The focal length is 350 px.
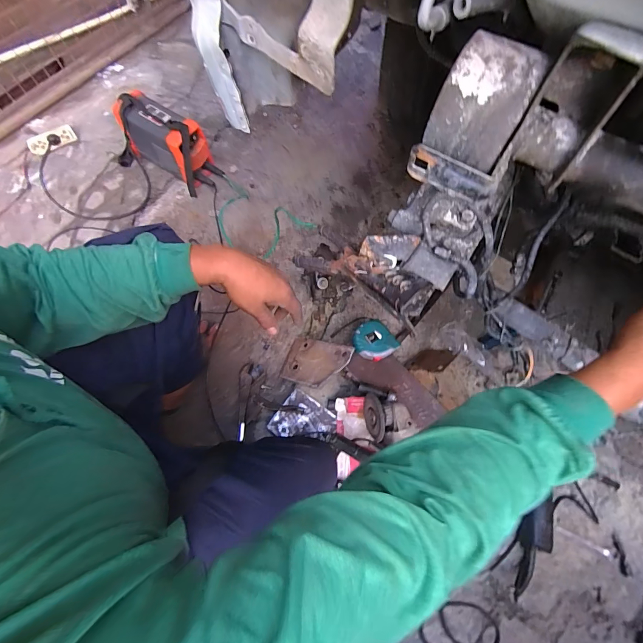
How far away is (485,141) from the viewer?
0.34 meters

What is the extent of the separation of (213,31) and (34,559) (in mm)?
710

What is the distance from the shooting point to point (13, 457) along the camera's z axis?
203 mm

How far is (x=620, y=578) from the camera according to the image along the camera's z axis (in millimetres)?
763

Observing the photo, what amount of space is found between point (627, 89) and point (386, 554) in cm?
40.7

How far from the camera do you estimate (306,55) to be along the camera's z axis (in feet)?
1.59

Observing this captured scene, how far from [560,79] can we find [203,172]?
3.317 feet

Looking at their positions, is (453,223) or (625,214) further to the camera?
(625,214)

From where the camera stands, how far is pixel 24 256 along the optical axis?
37.6cm

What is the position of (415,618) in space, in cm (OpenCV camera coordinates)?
(7.2, 22.7, 26.9)

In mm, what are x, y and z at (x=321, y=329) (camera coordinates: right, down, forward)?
(1, 21, 952)

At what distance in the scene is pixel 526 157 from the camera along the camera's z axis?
0.37 metres

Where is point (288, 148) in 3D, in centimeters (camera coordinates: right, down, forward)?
(-11.5, -59.9, 122.1)

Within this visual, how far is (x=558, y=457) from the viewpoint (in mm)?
298

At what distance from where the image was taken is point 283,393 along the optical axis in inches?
34.80

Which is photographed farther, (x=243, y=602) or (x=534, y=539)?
(x=534, y=539)

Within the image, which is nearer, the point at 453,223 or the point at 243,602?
the point at 243,602

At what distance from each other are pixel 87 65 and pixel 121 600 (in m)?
1.78

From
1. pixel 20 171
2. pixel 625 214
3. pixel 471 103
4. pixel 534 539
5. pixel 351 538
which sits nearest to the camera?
pixel 351 538

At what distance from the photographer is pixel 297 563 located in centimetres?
21.0

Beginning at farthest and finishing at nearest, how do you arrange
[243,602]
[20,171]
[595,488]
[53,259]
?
[20,171] > [595,488] > [53,259] > [243,602]

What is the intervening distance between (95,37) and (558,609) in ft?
7.57

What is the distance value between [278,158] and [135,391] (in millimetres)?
959
